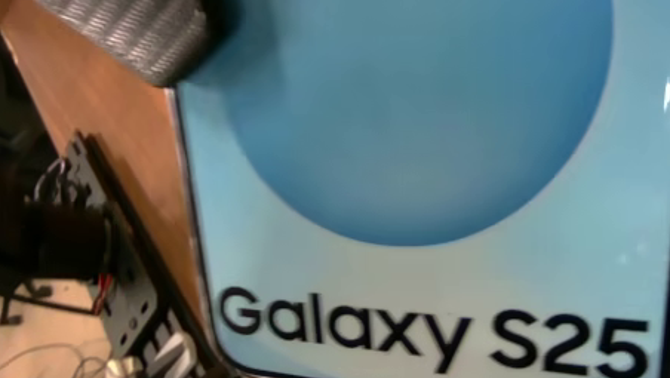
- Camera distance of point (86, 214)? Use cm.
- roughly 39.0 centimetres
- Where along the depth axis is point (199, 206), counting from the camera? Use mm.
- roughly 75 millimetres
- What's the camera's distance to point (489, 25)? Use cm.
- roughly 5.3 centimetres
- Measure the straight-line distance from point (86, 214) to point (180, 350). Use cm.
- roughly 14.7 centimetres
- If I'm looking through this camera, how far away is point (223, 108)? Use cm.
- roughly 6.8 centimetres
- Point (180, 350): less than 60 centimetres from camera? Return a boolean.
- true
